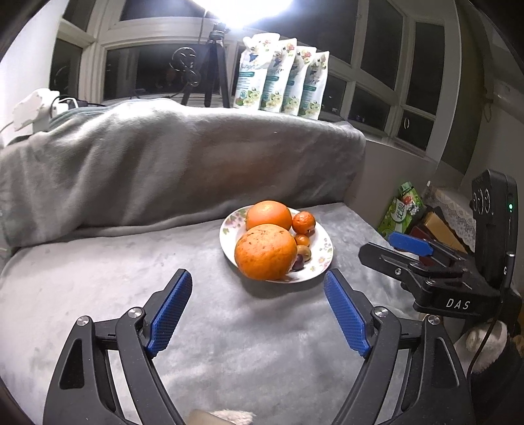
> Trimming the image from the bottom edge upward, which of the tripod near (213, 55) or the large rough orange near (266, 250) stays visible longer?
the tripod
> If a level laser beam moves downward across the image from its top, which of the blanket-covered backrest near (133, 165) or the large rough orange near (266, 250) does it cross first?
the blanket-covered backrest
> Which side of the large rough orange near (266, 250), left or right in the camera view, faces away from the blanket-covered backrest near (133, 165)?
right
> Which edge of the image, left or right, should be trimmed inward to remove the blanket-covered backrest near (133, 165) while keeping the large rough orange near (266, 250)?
left
